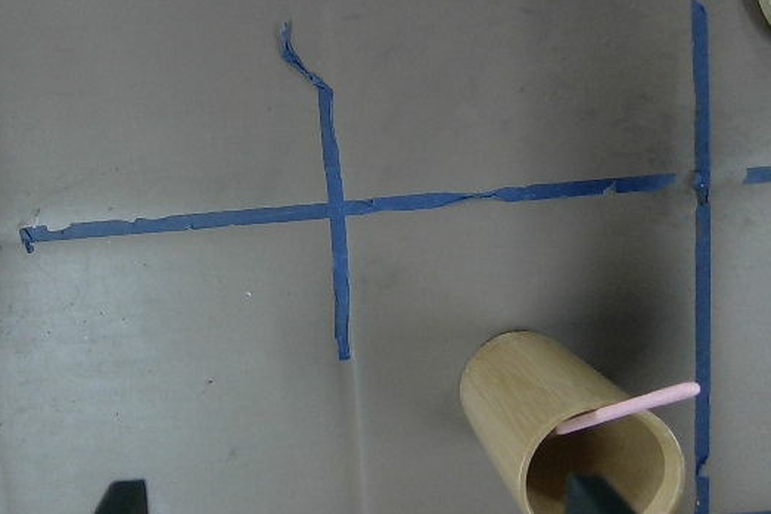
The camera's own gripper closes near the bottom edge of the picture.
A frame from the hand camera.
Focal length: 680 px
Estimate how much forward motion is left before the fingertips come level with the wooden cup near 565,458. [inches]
9.9 inches
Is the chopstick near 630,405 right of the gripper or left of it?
Right
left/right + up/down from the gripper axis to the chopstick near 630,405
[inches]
Right: 5.6 inches, down: 1.2 inches
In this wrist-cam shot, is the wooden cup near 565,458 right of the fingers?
Yes
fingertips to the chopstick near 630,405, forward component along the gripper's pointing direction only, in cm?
15.8 centimeters
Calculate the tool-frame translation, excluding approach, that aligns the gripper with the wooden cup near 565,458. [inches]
Right: 5.9 inches, down: 3.8 inches
